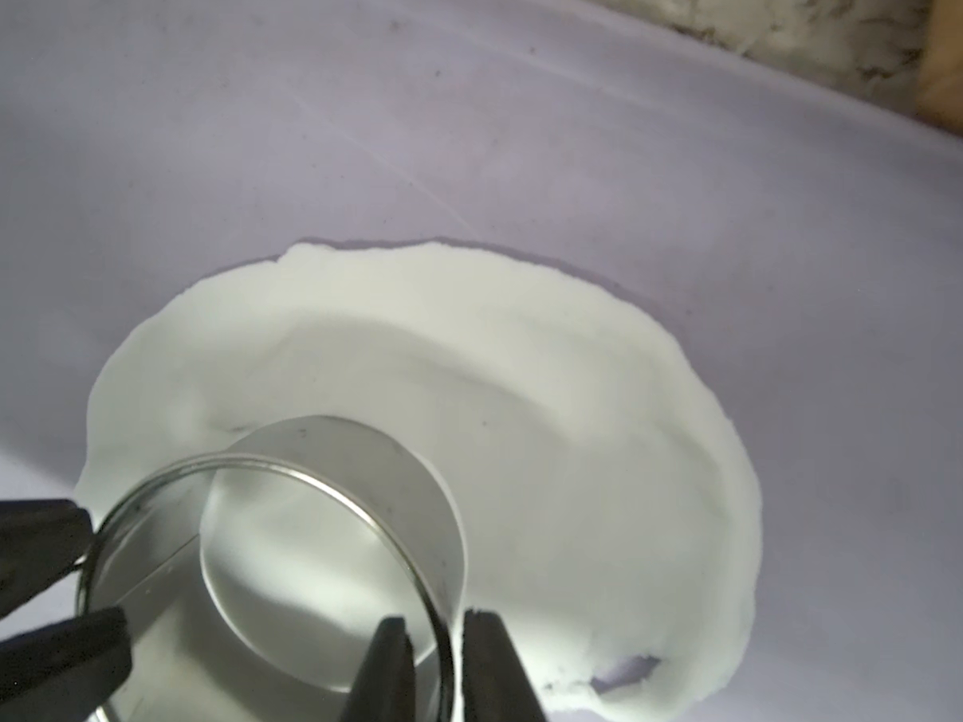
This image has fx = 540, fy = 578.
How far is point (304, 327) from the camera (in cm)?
12.8
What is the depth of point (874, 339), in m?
0.10
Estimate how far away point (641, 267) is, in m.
0.11
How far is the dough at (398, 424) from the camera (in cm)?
12.4
